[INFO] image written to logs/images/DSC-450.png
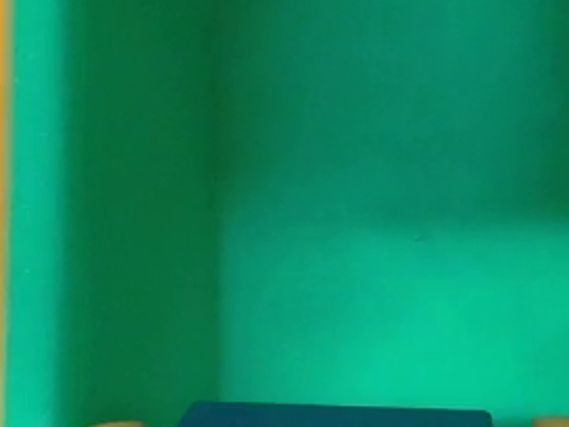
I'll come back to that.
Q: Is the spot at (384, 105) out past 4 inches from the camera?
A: yes
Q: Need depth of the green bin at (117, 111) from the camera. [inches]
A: 5.7 inches
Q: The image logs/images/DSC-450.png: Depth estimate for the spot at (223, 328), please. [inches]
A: 7.7 inches
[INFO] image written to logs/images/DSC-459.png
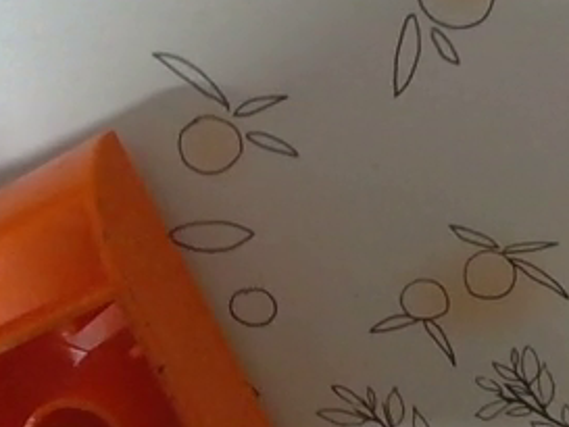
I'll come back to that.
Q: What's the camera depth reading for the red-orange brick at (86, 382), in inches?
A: 3.9 inches
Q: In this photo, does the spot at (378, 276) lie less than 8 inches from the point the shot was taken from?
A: yes
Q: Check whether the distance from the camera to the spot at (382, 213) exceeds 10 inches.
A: no
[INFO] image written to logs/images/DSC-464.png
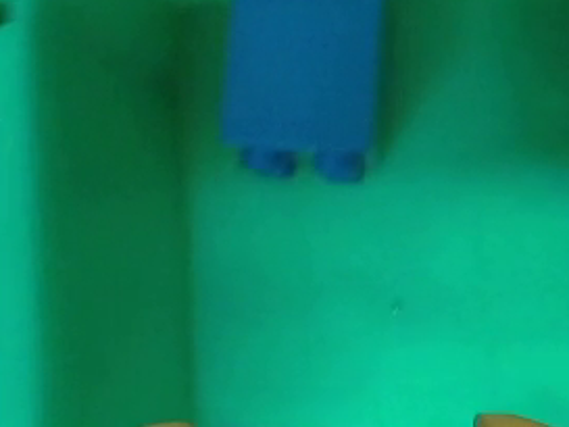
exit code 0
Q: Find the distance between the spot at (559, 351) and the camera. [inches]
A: 7.2 inches
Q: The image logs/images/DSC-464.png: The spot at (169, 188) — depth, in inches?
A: 7.4 inches
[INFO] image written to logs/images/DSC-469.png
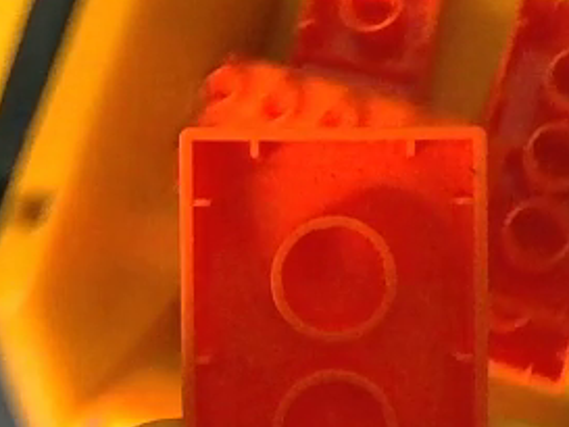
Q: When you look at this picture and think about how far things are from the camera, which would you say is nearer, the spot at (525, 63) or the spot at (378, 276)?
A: the spot at (378, 276)
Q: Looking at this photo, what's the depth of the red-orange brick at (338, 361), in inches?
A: 3.2 inches
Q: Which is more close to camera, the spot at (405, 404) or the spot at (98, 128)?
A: the spot at (405, 404)
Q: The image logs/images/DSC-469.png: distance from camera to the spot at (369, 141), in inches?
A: 3.2 inches
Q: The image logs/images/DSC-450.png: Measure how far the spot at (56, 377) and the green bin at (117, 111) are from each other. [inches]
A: 1.9 inches
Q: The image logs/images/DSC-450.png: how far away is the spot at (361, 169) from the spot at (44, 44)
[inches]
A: 3.4 inches
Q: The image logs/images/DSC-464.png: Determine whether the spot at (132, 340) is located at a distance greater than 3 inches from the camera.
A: yes
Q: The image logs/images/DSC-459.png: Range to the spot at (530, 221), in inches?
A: 4.1 inches
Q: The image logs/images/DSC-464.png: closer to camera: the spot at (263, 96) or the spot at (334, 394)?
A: the spot at (263, 96)
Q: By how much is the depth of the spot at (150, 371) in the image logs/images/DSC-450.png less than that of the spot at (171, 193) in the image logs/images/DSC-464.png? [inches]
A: 1.3 inches
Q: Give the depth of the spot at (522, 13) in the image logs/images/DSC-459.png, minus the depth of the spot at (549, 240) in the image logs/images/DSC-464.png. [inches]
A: -3.4 inches
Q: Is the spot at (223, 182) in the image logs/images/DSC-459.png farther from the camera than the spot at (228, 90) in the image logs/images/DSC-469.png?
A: no
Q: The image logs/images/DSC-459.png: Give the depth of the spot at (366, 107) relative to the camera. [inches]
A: 4.1 inches
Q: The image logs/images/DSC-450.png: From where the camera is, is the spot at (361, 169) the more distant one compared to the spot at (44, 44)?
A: yes
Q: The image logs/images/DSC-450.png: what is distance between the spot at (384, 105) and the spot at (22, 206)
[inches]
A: 3.7 inches
